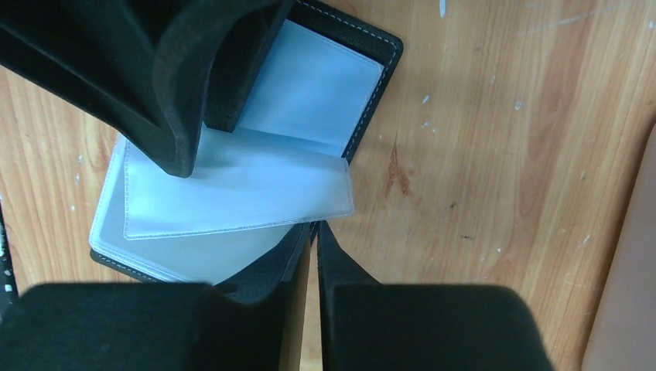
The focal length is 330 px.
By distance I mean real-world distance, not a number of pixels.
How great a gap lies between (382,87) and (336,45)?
26mm

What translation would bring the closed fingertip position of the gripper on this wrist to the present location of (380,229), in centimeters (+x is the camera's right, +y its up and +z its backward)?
(3.3, -0.3, -1.5)

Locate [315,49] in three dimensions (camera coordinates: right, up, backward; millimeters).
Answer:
(-4, 55, -136)

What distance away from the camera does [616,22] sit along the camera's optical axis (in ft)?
0.439

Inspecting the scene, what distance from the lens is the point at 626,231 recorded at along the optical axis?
0.147 metres

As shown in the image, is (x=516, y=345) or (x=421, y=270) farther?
(x=421, y=270)

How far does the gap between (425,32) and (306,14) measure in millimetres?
50

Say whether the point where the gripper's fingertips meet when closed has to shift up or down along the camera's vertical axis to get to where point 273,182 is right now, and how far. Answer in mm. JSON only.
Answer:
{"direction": "up", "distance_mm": 20}

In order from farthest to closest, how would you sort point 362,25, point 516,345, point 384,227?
point 384,227
point 362,25
point 516,345

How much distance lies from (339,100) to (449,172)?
61mm

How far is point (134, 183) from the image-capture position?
13.8 centimetres

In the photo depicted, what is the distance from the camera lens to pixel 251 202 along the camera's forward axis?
13.8 cm

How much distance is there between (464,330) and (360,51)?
12.7 cm

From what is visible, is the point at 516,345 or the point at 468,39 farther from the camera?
the point at 468,39

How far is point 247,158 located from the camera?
0.140 meters

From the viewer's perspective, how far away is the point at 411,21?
138mm

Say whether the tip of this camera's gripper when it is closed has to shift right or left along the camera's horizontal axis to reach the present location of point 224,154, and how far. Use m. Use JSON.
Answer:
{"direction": "left", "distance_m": 0.036}

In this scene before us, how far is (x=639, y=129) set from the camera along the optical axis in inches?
5.66

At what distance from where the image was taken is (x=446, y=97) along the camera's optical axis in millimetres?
145

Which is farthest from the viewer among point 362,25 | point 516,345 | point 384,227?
point 384,227

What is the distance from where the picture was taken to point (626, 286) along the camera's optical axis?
146 millimetres

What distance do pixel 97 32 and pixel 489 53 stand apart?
13.9 centimetres

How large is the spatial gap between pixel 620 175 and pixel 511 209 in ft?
0.161

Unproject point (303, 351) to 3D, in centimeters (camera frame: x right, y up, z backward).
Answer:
(-1.2, -9.4, -18.6)

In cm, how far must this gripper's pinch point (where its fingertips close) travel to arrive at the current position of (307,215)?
1.3

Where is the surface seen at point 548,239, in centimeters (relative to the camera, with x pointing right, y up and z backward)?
(10.8, -2.7, -16.0)

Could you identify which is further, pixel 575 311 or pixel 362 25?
pixel 575 311
